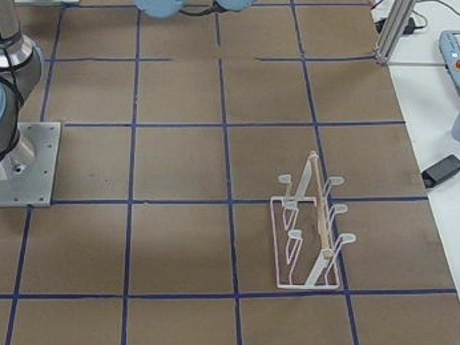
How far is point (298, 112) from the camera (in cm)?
131.2
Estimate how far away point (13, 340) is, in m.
1.015
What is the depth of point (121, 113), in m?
1.317
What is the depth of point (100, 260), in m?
1.106
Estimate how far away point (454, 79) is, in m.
1.452
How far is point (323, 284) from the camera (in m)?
1.063
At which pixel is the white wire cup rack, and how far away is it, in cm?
(307, 245), 111.3 cm
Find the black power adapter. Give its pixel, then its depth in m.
(446, 167), 1.291 m
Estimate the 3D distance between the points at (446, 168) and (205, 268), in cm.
71.7
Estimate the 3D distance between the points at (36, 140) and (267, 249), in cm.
63.8
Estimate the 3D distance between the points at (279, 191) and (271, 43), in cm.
52.0
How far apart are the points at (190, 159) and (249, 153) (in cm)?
15.0
